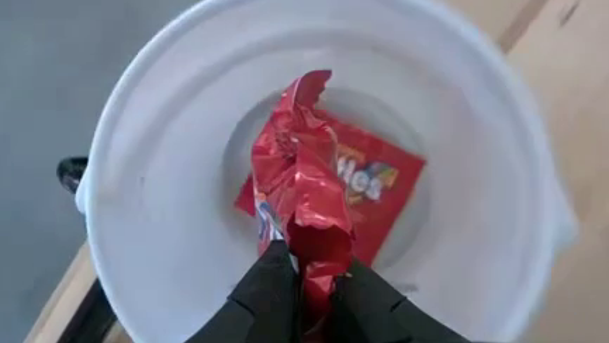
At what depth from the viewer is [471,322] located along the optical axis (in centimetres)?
15.4

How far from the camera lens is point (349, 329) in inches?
2.72

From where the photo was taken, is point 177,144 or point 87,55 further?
point 87,55

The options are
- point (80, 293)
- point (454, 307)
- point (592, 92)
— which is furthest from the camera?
point (80, 293)

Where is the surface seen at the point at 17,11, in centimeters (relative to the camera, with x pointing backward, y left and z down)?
(-112.8, 74.9, -41.8)

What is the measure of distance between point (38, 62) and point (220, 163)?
1.17m

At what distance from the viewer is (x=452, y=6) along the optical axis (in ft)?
0.79

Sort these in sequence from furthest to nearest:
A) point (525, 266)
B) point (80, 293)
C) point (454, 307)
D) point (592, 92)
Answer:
point (80, 293)
point (592, 92)
point (454, 307)
point (525, 266)

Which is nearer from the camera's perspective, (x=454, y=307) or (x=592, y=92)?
(x=454, y=307)

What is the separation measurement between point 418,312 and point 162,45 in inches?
4.58

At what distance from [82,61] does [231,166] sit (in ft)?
3.58

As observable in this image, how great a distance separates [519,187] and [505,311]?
0.04m

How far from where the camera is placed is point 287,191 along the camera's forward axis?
98 mm

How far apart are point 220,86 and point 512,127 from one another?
4.14 inches

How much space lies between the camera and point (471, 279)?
0.17 metres

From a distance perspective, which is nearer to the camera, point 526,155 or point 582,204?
point 526,155

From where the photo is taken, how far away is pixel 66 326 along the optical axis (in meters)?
0.28

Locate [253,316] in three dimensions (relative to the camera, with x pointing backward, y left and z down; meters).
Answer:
(-0.067, 0.008, 0.022)

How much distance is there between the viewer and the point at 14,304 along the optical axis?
1.19m

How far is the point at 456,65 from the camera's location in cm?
16.3

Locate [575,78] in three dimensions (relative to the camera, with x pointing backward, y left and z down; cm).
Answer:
(-23.5, -13.1, -4.5)

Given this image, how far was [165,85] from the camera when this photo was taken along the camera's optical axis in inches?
6.14

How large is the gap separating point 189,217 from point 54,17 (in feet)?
3.87
